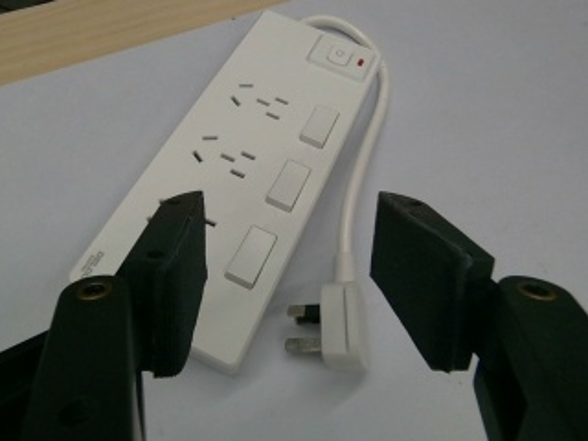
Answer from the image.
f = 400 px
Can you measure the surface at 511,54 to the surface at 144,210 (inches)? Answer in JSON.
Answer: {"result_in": 11.4}
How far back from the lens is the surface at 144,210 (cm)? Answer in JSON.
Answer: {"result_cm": 18.9}
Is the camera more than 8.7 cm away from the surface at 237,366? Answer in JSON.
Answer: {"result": true}
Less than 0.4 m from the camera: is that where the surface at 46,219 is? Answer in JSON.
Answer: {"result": true}
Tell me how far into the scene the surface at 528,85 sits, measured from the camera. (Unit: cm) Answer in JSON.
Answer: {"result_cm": 29.8}
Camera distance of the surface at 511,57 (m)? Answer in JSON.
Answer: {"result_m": 0.308}
